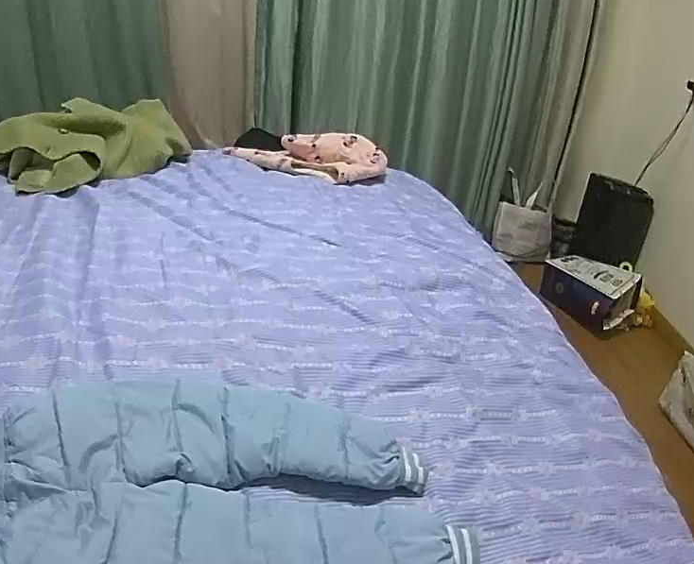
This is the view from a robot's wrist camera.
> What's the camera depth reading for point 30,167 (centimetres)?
Roughly 132.8 cm.
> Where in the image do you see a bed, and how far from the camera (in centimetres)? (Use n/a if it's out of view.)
288,308, 92.3 cm
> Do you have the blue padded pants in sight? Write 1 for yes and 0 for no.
1
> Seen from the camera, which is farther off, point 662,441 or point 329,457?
Point 662,441.
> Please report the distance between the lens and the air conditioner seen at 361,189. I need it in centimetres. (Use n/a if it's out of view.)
n/a
